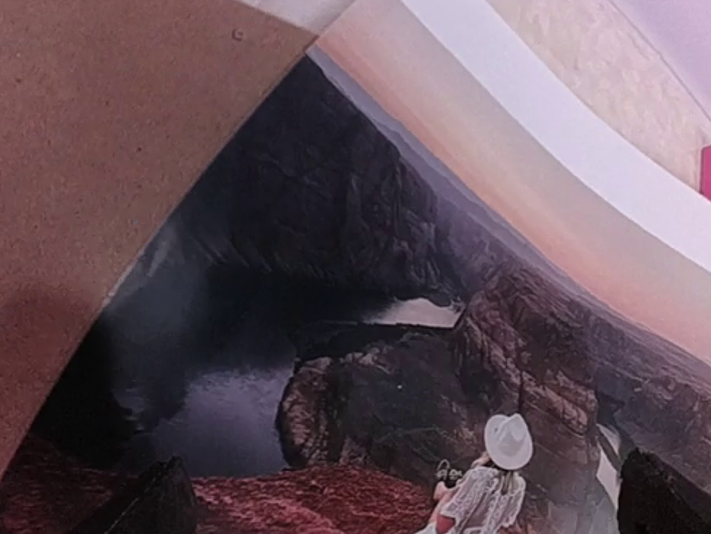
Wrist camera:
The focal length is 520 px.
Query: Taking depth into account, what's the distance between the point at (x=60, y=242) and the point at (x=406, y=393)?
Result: 12.4 centimeters
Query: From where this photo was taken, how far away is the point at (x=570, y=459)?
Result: 20.9 centimeters
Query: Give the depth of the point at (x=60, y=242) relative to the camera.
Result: 13.3 centimeters
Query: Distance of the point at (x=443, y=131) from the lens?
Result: 20.5 centimeters
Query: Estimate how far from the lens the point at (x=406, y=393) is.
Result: 17.9 centimeters
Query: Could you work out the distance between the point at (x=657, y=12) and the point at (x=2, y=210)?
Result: 43.8 centimeters
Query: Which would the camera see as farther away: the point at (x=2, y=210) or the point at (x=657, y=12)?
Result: the point at (x=657, y=12)
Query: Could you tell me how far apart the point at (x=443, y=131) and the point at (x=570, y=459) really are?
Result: 15.6 centimeters
